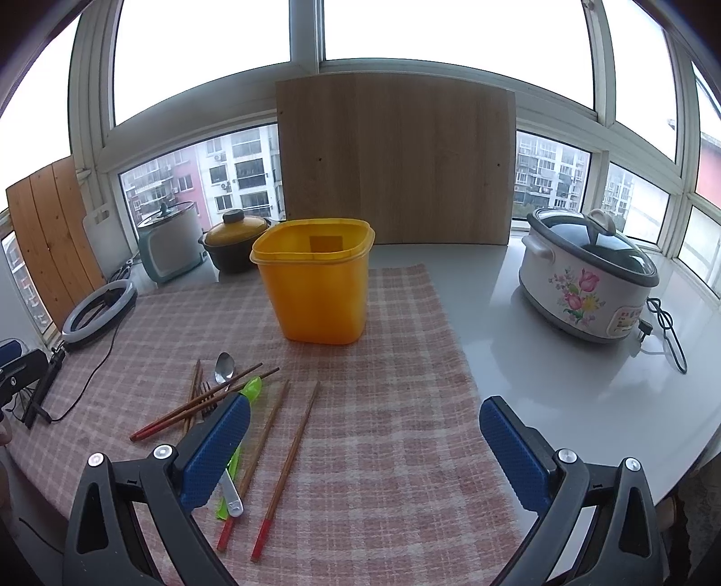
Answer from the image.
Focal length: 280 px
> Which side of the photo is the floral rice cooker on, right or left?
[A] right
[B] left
A
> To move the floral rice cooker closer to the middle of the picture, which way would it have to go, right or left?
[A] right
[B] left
B
